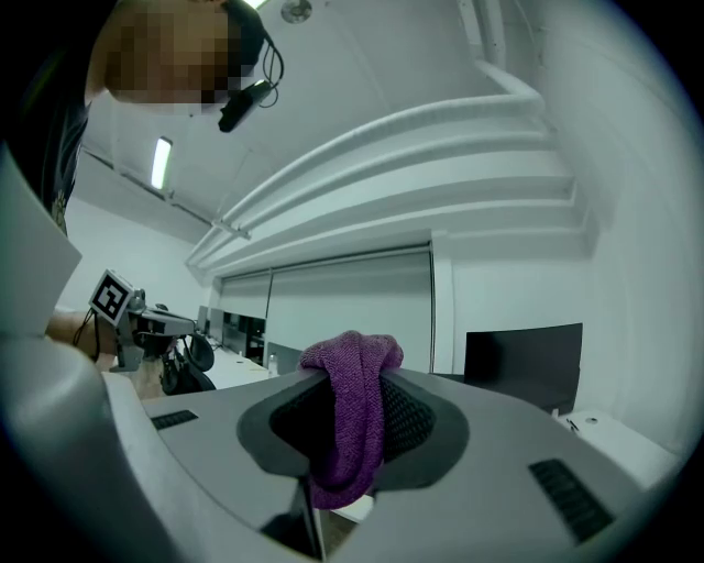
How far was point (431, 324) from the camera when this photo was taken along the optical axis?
3.190 feet

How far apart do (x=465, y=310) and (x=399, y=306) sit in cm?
43.6

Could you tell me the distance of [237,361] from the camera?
1.266 meters

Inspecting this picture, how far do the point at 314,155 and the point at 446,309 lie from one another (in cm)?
102.5

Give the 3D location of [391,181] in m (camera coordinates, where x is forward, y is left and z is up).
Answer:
(0.978, -0.236, 0.652)

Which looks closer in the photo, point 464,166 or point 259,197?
point 464,166

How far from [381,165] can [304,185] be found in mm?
1185

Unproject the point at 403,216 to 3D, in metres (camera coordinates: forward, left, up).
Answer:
(1.024, -0.316, 0.430)

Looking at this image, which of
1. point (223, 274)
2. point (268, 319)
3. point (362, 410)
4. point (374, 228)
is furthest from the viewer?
point (223, 274)

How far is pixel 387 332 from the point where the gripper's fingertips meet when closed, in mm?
1056

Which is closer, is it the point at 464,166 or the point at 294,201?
the point at 464,166

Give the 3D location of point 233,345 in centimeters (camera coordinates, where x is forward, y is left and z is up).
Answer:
(151.0, 132.2, -70.3)

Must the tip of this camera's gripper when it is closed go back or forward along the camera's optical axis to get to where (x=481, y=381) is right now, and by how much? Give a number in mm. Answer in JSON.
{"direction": "forward", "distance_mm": 348}

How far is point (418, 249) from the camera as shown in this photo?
108.9 cm

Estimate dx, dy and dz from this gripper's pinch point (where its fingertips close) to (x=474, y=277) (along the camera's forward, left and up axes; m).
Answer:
(0.648, -0.630, 0.073)

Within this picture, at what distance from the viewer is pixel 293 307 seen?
158.3 cm

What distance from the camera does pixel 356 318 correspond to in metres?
1.228

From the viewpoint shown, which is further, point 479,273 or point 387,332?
point 387,332

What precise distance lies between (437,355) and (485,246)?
63.2 cm

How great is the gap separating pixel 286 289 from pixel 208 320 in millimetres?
1537

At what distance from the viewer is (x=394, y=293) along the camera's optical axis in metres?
1.136

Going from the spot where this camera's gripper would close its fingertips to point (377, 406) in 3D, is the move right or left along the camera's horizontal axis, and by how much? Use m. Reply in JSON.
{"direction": "right", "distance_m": 0.021}

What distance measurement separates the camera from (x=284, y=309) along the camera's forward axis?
5.386 feet

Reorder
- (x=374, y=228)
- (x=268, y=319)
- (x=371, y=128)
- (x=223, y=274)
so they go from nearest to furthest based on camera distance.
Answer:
1. (x=371, y=128)
2. (x=374, y=228)
3. (x=268, y=319)
4. (x=223, y=274)

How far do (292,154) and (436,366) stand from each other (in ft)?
8.906

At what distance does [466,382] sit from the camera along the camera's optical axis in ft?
1.548

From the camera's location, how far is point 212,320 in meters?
1.644
